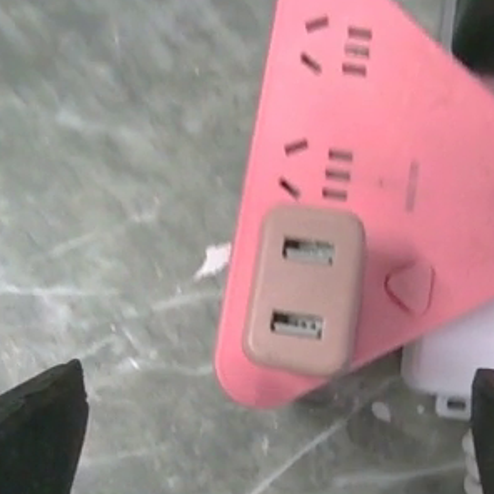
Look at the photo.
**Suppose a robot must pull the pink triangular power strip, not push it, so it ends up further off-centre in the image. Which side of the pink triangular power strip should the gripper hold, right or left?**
right

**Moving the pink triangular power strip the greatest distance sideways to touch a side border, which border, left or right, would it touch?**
left

